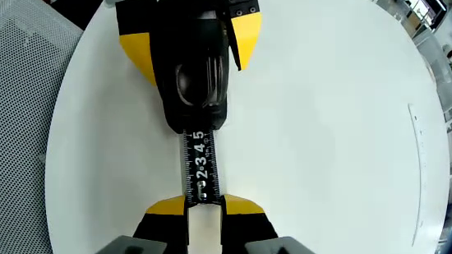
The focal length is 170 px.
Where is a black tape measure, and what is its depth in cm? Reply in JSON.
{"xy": [202, 189], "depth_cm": 11.2}
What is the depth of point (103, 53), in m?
0.183
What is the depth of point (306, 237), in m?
0.109
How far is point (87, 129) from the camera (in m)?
0.147
